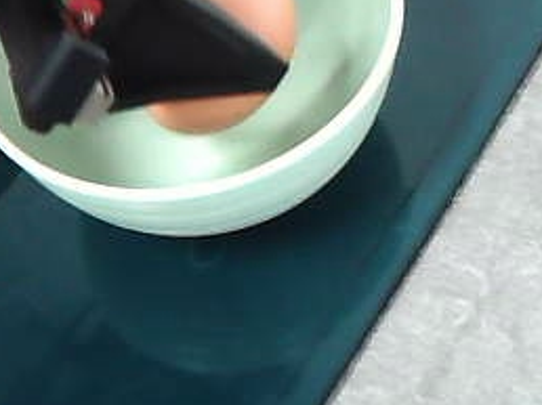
(1) What depth would a depth sensor at the camera report for point (234, 324)? Report lengths in inches.
Solution: 11.9 in
(2) Could you estimate how far point (314, 372) is from the camera? Report lengths in inches.
Solution: 11.2 in
(3) Estimate the distance from the camera to point (103, 357). Report lengths in inches.
Solution: 11.8 in
(4) Point (345, 68) — depth? Report lengths in inches.
Solution: 12.6 in
(5) what depth is point (511, 108) at
Report lengths in inches.
Solution: 13.3 in
